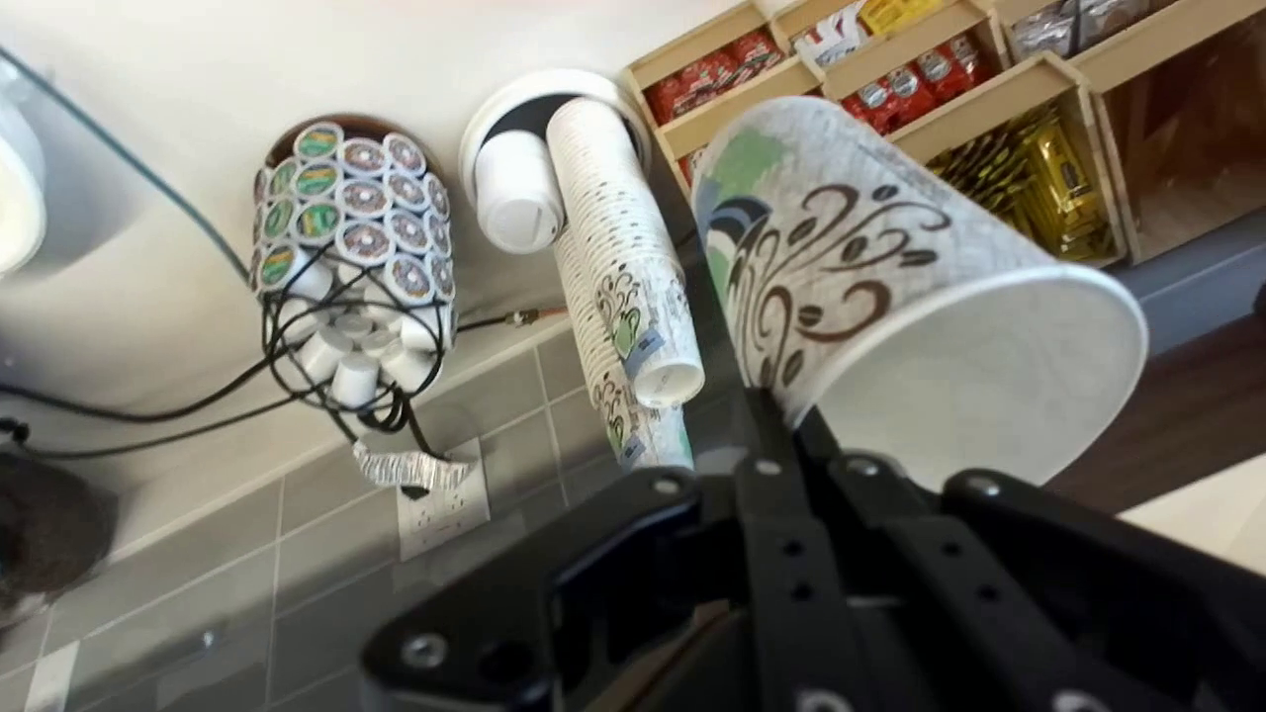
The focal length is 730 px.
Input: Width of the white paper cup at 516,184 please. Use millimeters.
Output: ~83 mm
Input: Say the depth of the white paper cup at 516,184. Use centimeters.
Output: ~74.0 cm
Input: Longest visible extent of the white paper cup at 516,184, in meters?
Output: ~0.131 m
